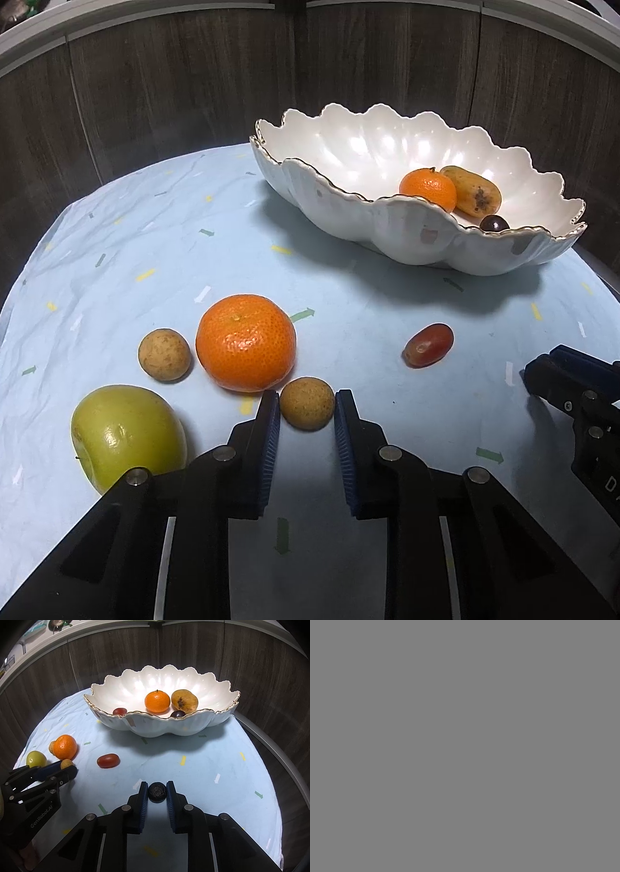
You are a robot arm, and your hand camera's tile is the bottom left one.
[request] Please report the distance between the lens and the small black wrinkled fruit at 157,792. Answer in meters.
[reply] 0.115 m.
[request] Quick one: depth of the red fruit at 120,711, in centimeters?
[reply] 19.3 cm.
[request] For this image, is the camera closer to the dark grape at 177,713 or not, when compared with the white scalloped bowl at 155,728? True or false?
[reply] False.
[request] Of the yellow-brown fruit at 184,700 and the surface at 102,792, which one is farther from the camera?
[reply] The yellow-brown fruit at 184,700.
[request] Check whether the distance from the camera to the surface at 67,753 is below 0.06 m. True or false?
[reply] False.
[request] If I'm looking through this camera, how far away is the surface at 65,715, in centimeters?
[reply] 25.2 cm.
